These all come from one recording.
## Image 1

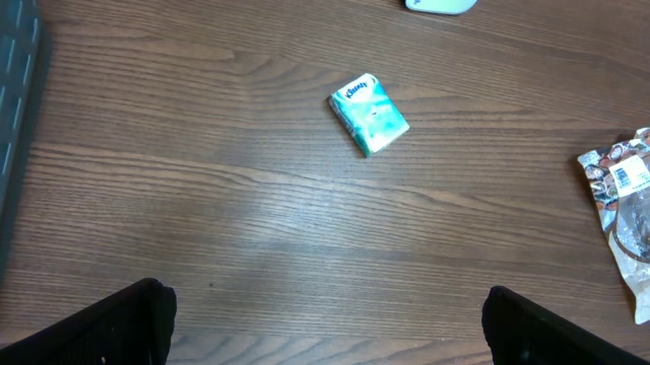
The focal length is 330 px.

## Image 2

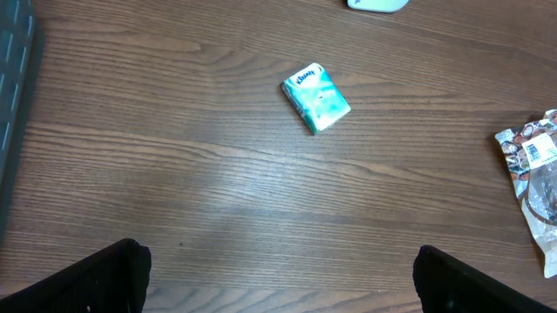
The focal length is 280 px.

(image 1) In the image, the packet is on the right.
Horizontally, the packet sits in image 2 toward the right.
